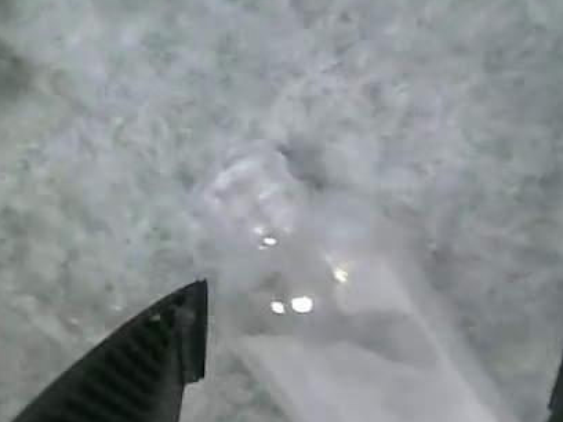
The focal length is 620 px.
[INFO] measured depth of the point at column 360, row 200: 151 mm
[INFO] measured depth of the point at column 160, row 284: 154 mm
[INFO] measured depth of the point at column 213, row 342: 162 mm
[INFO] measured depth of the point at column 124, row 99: 134 mm
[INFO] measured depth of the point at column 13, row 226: 143 mm
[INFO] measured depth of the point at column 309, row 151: 145 mm
